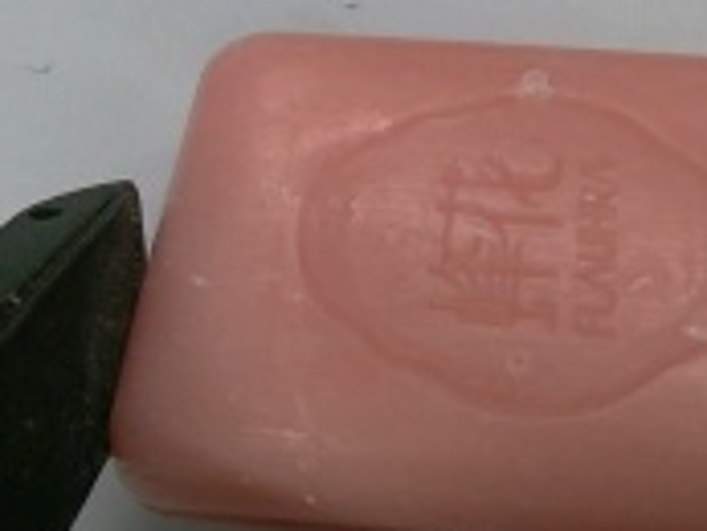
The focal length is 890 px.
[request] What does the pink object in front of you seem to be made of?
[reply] Solid soap
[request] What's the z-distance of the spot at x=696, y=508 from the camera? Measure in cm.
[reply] 7.7 cm.
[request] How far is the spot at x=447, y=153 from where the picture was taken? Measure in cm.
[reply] 9.0 cm.
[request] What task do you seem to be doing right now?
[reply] I seem to be reaching for or handling a bar of soap.
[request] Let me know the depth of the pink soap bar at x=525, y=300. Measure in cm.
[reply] 8.3 cm.
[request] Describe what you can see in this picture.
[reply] A pink bar of soap with embossed characters inside a wavy oval outline lies on a pale surface, with a dark gripper finger beside its left end.
